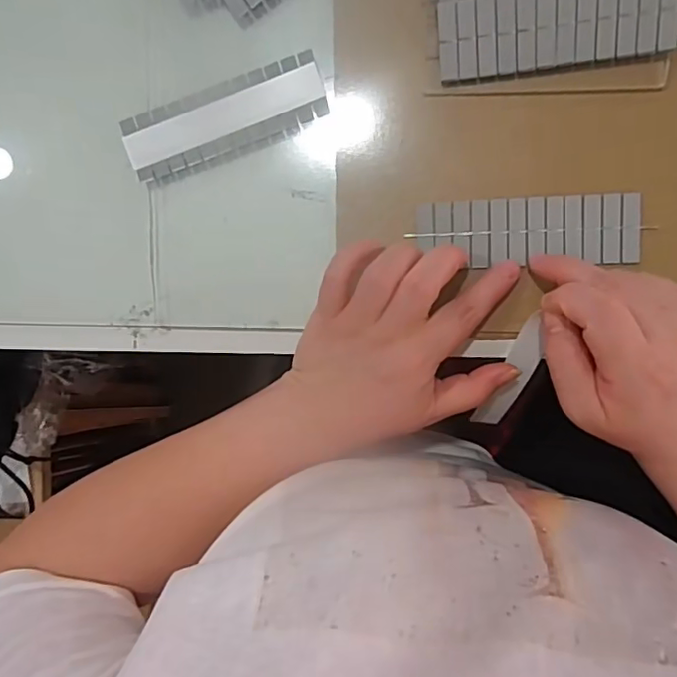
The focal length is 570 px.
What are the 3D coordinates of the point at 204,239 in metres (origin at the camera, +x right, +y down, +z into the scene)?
(-0.085, -0.063, 0.362)

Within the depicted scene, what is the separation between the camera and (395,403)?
1.072 feet

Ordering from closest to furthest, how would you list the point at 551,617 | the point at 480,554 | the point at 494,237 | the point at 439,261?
1. the point at 551,617
2. the point at 480,554
3. the point at 439,261
4. the point at 494,237

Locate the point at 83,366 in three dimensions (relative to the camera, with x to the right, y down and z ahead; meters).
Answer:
(-0.293, 0.033, 0.652)

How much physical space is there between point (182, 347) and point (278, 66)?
0.185 m

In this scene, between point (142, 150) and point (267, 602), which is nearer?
point (267, 602)

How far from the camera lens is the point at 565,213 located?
0.328 meters

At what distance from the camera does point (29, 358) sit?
616 millimetres

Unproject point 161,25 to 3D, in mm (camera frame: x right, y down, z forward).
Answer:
(-109, -194, 352)

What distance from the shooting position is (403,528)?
274 millimetres

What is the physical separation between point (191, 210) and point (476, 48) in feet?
0.633

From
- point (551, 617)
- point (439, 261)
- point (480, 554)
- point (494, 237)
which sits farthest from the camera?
point (494, 237)

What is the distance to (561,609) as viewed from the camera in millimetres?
243

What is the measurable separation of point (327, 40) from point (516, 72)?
11.2 cm

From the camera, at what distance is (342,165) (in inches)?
13.40

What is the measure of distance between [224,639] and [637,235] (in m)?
0.298

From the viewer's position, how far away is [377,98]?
33.6 centimetres

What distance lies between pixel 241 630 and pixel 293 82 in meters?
0.292

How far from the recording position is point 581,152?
0.326 metres

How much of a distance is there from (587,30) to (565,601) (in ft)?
0.954

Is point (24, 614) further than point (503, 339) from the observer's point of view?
No

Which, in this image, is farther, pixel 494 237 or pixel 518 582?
pixel 494 237

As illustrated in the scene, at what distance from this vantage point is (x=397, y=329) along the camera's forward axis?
30.9cm
